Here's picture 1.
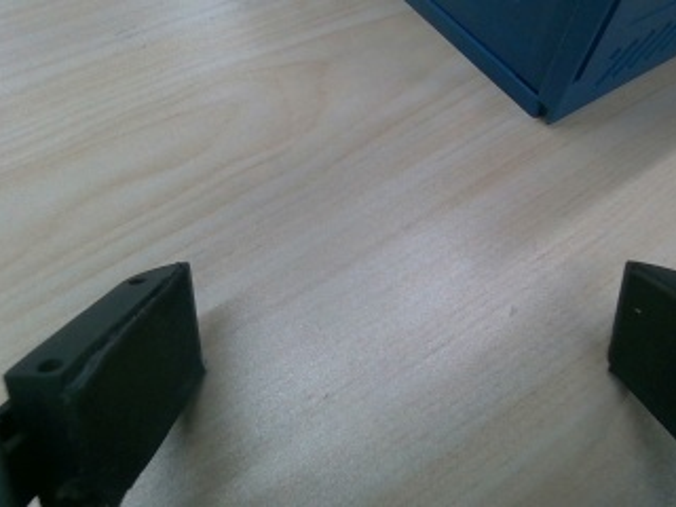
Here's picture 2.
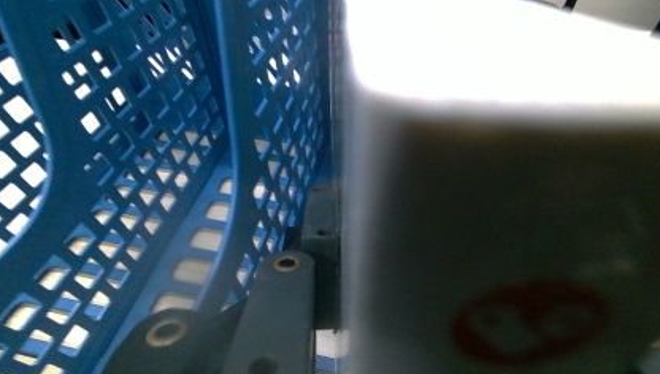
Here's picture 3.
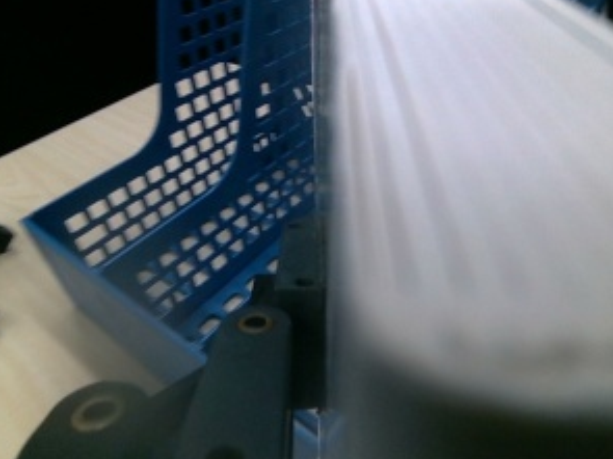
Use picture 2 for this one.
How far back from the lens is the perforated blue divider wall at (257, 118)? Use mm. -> approximately 136 millimeters
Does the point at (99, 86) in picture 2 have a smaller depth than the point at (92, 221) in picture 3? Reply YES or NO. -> YES
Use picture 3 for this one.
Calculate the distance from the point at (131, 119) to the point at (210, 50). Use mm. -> approximately 259 millimeters
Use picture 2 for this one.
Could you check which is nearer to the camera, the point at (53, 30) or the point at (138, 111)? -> the point at (53, 30)
